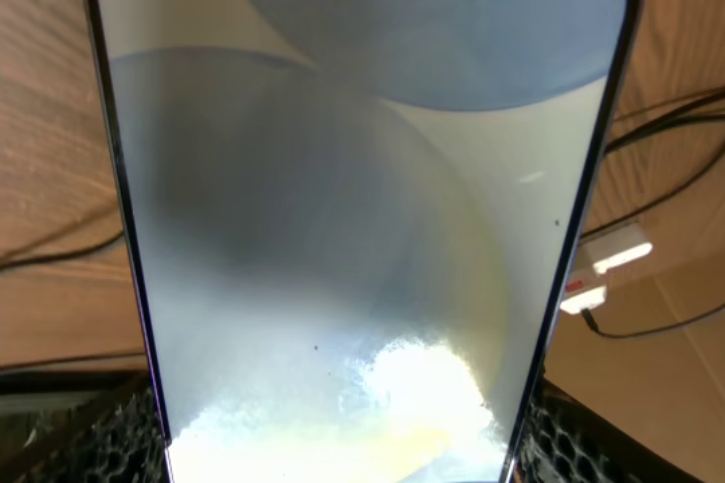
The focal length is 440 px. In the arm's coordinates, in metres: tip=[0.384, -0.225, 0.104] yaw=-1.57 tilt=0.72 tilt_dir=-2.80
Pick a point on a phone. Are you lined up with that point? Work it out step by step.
Phone: at (357, 138)
Where the gripper would land if it went straight down: (345, 396)
Error right in the picture ≈ 0.011 m
Error up in the picture ≈ 0.045 m
Picture right, in the arm's axes = (cos(yaw), sin(yaw)) = (cos(-1.57), sin(-1.57)) = (0.001, -1.000)
Picture up, in the arm's axes = (-sin(yaw), cos(yaw)) = (1.000, 0.001)
Move = error right · picture right + error up · picture up = 0.011 · (0.001, -1.000) + 0.045 · (1.000, 0.001) = (0.045, -0.011) m
Goal = tip + move = (0.384, -0.225) + (0.045, -0.011) = (0.429, -0.236) m
Length of the move = √(0.045² + (-0.011)²) = 0.046 m
Lined up (within 0.02 m)? 0.046 ≥ 0.02, so no
